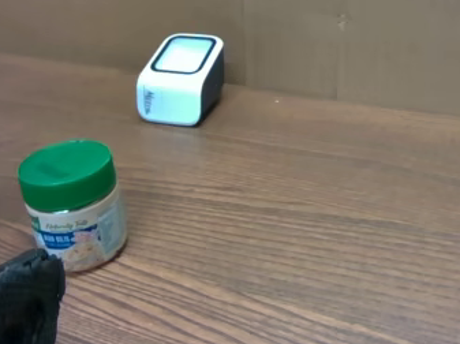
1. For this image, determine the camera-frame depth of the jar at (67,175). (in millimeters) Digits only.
316
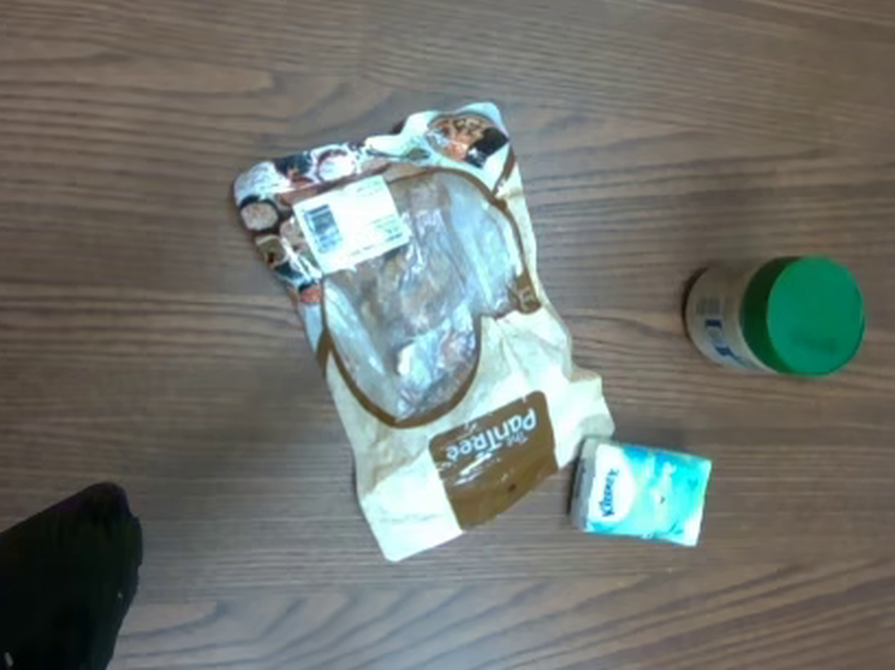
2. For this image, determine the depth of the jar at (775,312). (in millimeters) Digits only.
374
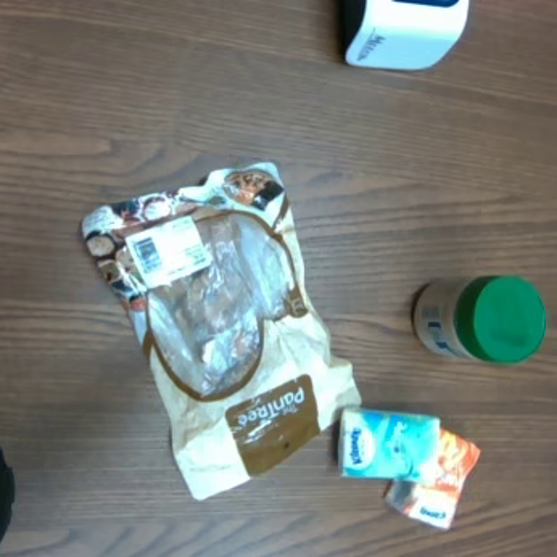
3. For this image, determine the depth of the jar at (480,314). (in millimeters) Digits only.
377
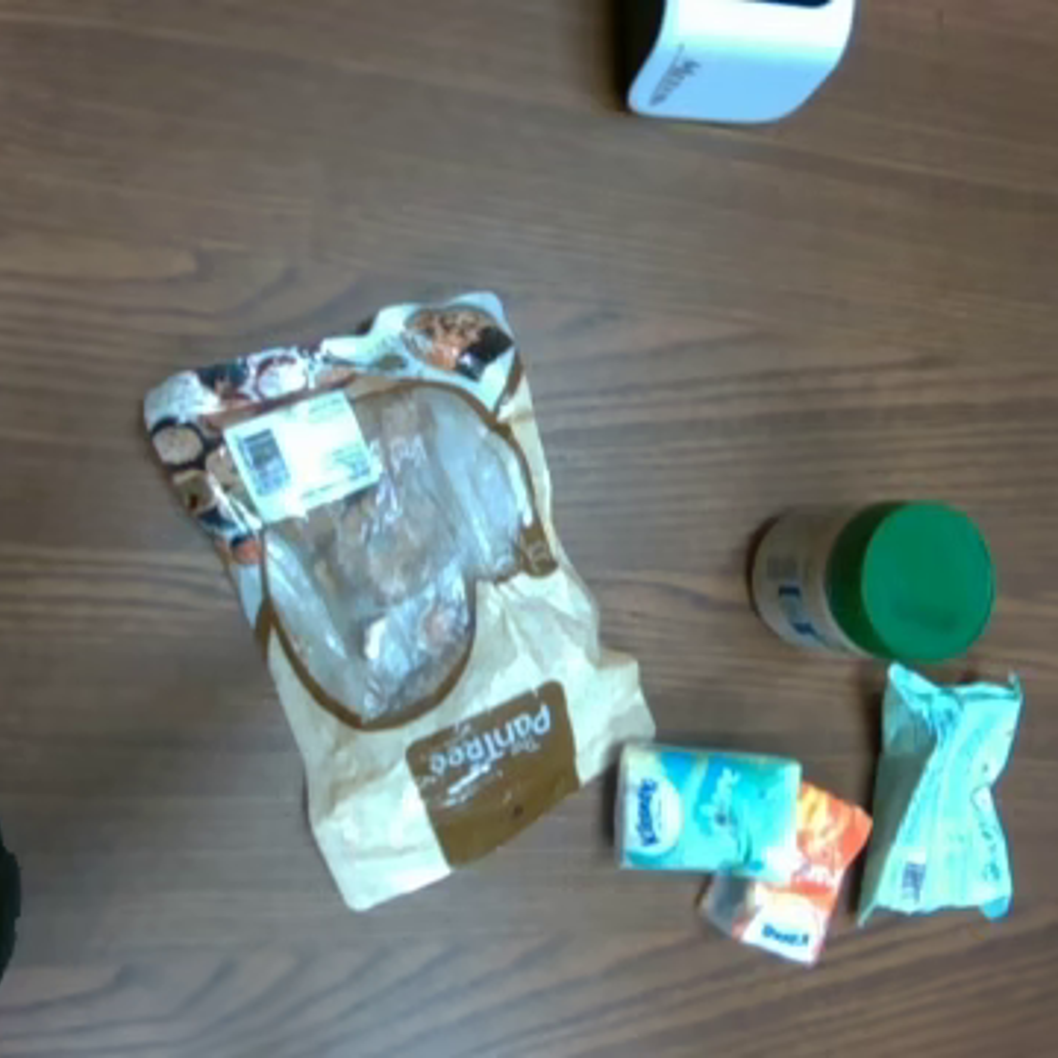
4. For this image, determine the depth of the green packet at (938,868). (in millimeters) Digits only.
452
